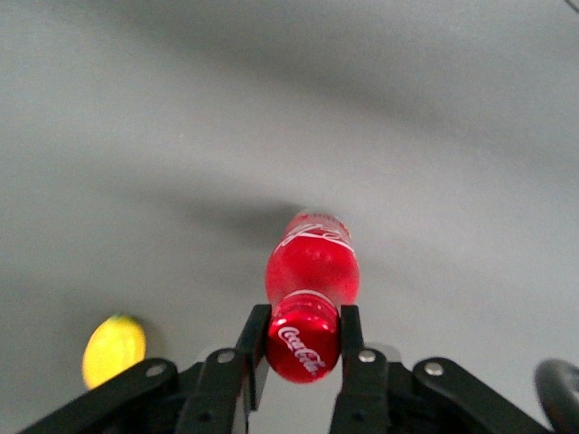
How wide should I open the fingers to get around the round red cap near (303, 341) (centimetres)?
Approximately 2.4cm.
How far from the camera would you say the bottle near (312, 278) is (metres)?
That's 0.172m.
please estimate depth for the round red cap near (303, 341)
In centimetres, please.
That's 12.7cm.
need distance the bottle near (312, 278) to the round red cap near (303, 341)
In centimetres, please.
That's roughly 4.6cm.
